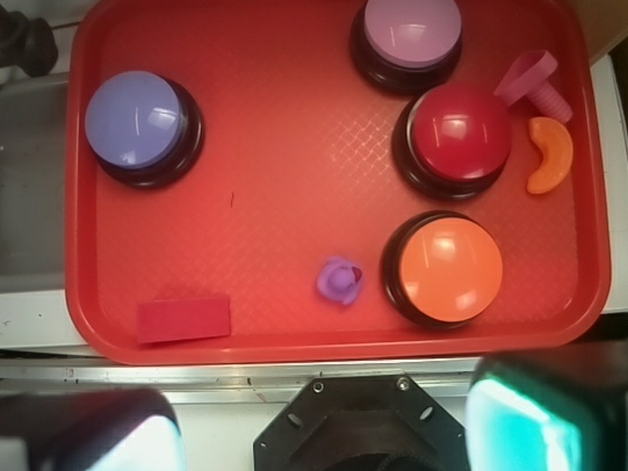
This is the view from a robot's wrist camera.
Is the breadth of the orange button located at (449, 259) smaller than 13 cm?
Yes.

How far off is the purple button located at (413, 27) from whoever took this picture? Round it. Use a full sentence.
From where the picture was taken, the purple button located at (413, 27) is about 27 cm away.

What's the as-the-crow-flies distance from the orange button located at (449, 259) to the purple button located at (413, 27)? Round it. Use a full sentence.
As the crow flies, the orange button located at (449, 259) to the purple button located at (413, 27) is 17 cm.

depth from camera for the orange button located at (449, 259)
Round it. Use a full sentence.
The orange button located at (449, 259) lies at roughly 26 cm from the camera.

